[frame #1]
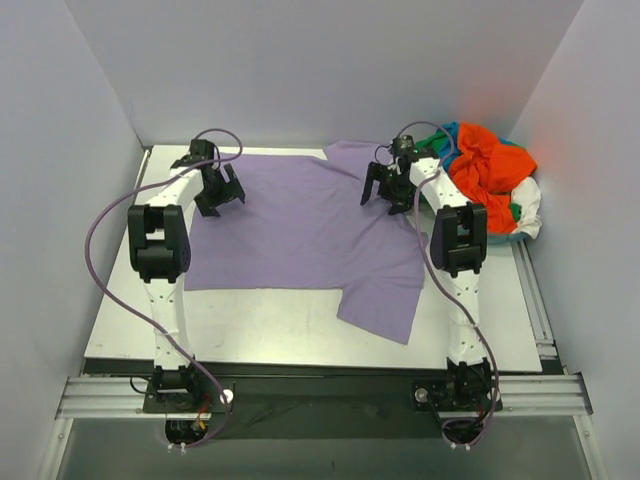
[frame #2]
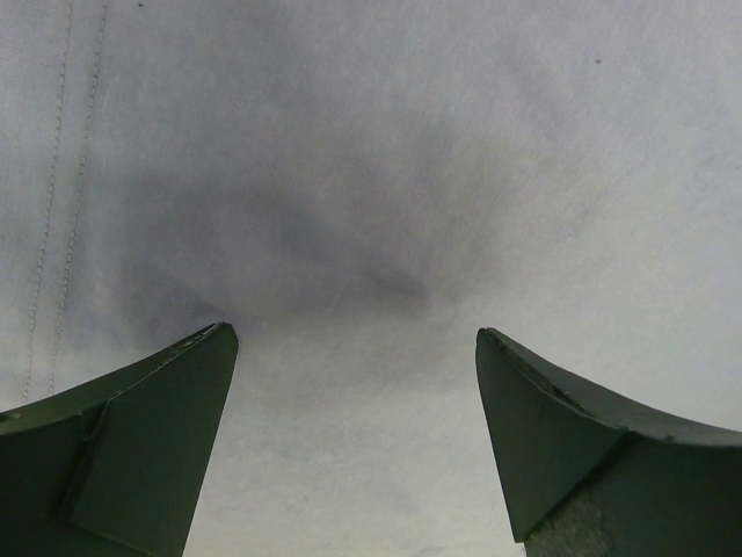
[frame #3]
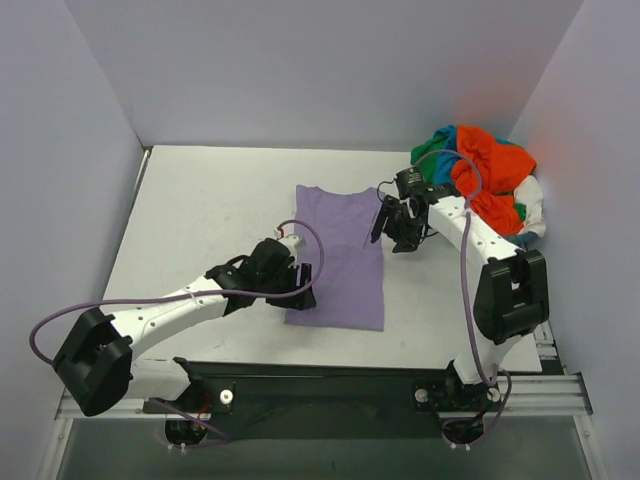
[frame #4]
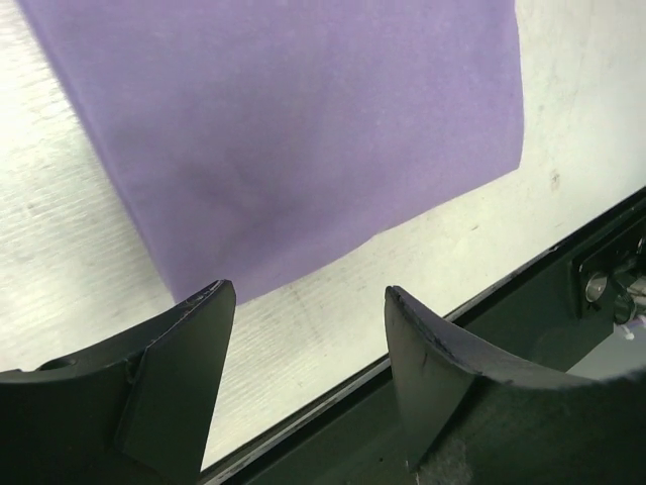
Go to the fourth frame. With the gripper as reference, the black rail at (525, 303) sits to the right.
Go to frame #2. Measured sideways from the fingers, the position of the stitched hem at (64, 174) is 3 in left.
